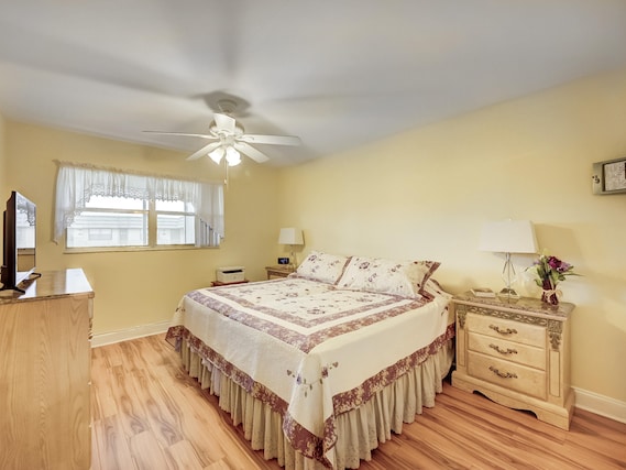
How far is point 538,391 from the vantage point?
2.09 metres

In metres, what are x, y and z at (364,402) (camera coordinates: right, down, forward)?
(0.29, 0.96, 1.66)

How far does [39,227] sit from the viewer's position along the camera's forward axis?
9.43 ft

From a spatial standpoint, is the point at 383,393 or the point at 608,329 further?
the point at 608,329

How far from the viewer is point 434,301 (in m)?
2.54

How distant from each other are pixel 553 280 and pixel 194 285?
152 inches

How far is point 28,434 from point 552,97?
3.87m

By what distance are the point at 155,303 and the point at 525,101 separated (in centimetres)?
442

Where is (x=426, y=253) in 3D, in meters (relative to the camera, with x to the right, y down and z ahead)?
(1.19, 0.20, 3.12)

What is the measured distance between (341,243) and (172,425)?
8.97ft

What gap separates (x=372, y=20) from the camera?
1571 millimetres

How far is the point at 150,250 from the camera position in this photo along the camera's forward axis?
140 inches

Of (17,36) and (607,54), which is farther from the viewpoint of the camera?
(607,54)

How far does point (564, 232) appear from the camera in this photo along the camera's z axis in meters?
2.32

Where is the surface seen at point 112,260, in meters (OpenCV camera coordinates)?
(-2.38, 0.30, 3.27)

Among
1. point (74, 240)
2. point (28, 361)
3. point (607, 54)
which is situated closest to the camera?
point (28, 361)

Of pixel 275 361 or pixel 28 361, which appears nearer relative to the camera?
pixel 28 361

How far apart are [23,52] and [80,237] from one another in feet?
6.72

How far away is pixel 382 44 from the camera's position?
177 centimetres

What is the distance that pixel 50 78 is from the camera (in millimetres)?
1998

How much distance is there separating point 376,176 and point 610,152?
1.94m

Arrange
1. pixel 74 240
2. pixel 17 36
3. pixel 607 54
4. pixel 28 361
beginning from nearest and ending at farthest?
pixel 28 361 < pixel 17 36 < pixel 607 54 < pixel 74 240

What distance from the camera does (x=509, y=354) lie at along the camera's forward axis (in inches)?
87.2
